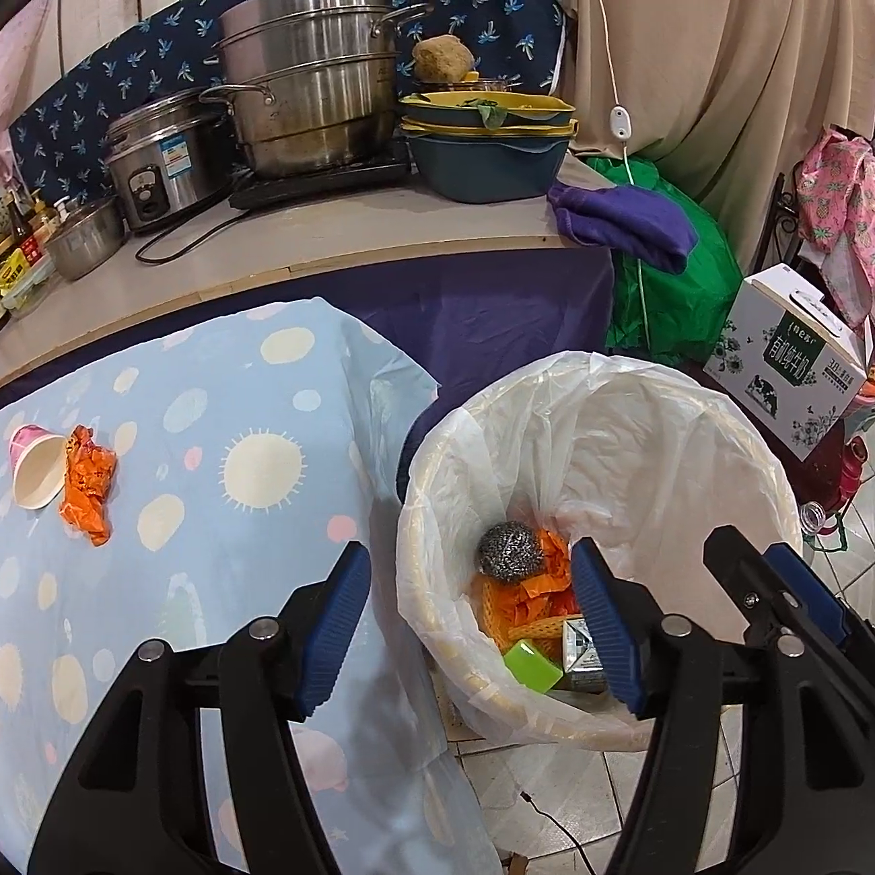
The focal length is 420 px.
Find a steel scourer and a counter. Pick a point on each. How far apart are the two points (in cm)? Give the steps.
Steel scourer: pixel (511, 550), depth ≈ 35.2 cm
Counter: pixel (332, 235), depth ≈ 42.5 cm
Difference across the image ≈ 38.8 cm
Depth difference = 42.5 − 35.2 = 7.3 cm
Straight-line distance = √(difference across the image² + depth difference²) = √(38.8² + 7.3²) = 39.5 cm
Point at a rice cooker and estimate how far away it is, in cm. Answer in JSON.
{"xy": [164, 161], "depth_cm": 44.3}
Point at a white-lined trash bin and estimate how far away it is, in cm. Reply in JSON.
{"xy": [636, 431], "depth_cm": 31.0}
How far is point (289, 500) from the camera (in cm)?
25.3
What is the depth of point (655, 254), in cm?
41.0
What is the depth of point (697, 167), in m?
0.74
